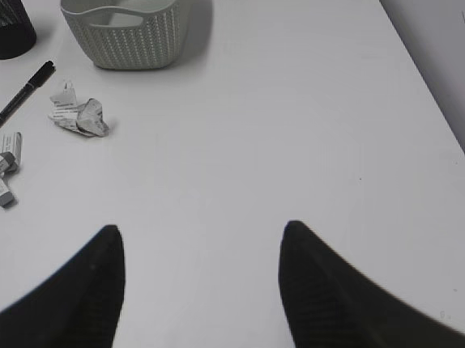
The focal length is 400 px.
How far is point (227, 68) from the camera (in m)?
0.526
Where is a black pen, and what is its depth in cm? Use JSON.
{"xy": [46, 71], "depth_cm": 54.1}
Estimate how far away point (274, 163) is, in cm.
42.6
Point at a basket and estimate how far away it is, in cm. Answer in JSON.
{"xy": [123, 29], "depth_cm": 47.1}
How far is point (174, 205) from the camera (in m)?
0.403
